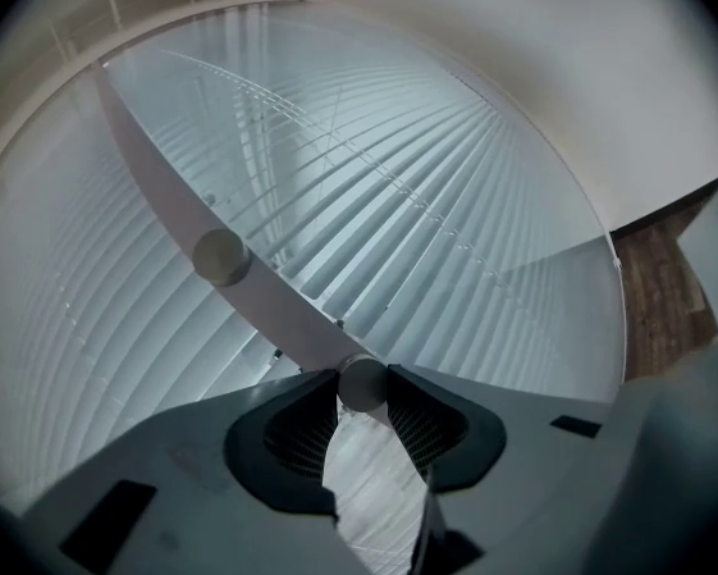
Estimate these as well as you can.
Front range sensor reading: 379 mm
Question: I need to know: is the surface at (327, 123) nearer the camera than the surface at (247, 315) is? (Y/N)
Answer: N

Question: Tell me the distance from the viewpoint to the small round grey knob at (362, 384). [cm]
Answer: 10.7 cm

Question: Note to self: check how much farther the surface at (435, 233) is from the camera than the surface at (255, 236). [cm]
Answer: 4.6 cm

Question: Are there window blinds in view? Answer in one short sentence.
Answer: Yes, there are white blinds in view.

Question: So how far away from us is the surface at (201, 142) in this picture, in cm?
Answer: 12.4 cm

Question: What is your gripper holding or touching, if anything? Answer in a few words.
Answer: A round grey knob

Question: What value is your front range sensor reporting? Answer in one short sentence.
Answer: The front range sensor is reporting 379 mm.

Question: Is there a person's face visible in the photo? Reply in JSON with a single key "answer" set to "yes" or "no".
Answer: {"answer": "no"}

